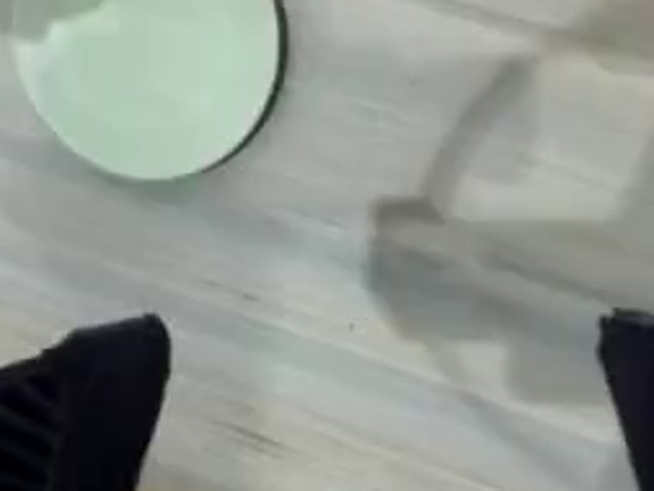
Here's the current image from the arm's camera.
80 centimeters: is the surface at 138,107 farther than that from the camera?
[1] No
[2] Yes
[1] No
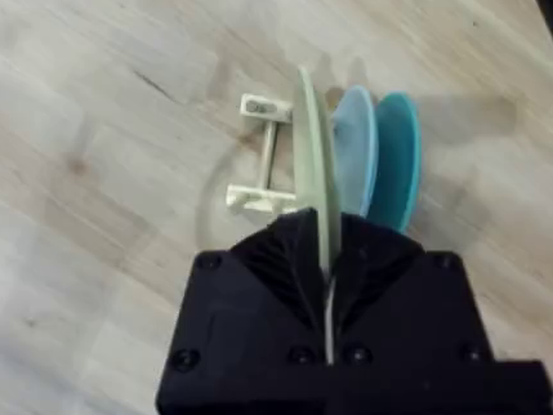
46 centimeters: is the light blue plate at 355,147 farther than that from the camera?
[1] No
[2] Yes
[1] No
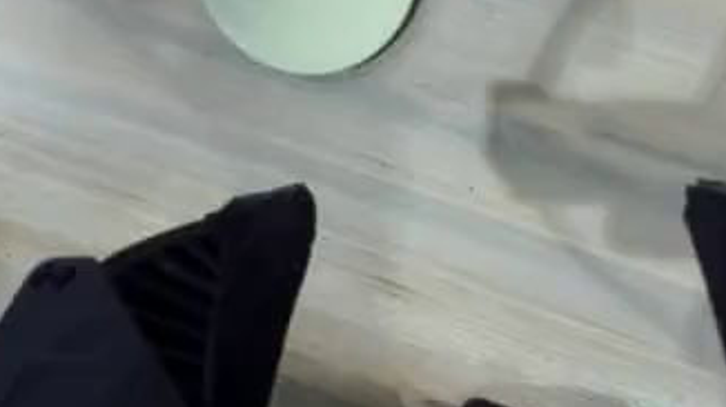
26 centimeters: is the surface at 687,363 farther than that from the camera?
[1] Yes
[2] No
[1] Yes
